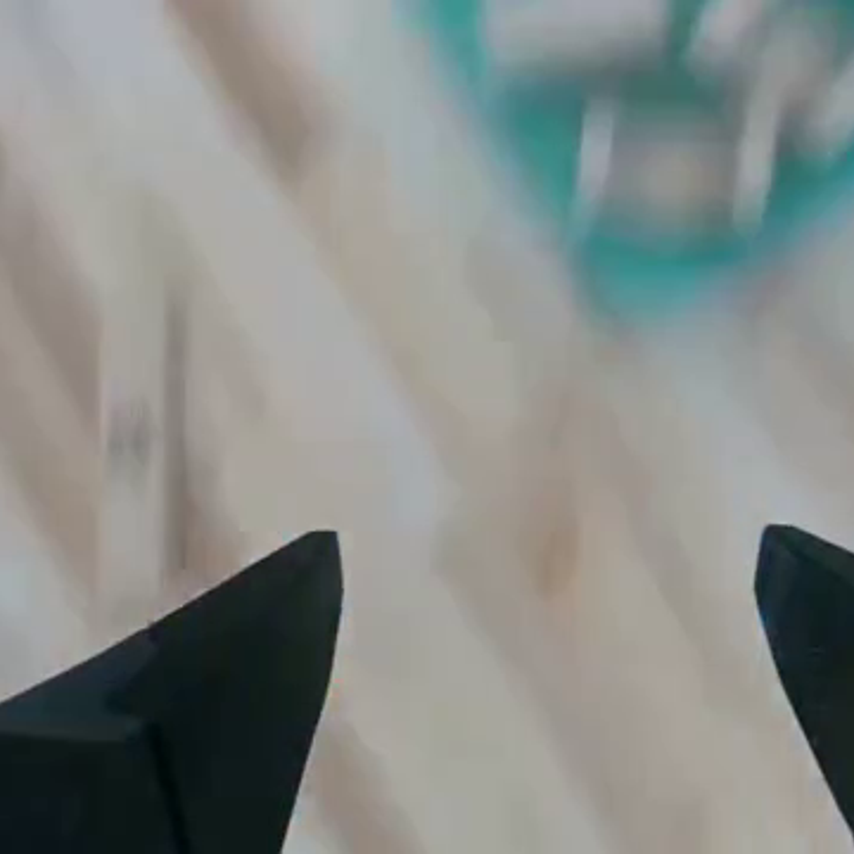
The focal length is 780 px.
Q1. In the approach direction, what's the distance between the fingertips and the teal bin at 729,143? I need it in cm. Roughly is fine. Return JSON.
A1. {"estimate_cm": 17}

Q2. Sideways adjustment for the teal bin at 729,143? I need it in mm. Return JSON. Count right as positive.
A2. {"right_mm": 72}

